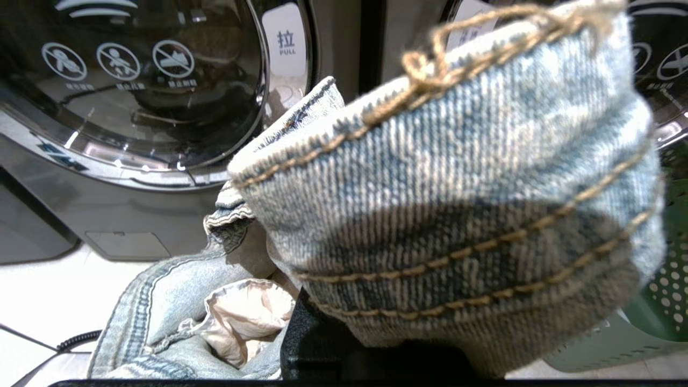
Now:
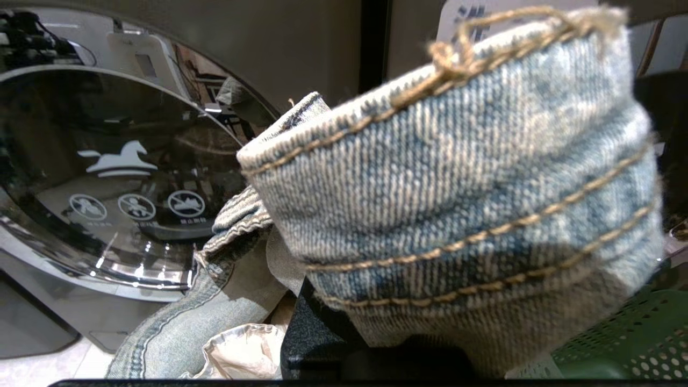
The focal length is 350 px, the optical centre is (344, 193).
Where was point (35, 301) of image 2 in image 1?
[28, 201]
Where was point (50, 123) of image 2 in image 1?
out of view
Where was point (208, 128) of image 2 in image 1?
out of view
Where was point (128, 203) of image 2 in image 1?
[108, 57]
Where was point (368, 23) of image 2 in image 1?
out of view
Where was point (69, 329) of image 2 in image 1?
[68, 237]
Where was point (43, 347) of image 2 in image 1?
[42, 253]
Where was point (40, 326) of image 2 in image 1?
[35, 229]
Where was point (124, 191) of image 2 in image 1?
[103, 39]
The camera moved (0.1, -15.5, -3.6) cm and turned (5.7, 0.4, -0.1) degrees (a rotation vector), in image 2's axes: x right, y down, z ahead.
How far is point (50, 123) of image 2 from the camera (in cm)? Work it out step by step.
Match in image 1: out of view, so can't triangulate
Estimated depth ≈ 43.7 cm
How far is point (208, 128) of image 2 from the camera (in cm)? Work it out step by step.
Match in image 1: out of view, so can't triangulate
Estimated depth ≈ 45.0 cm
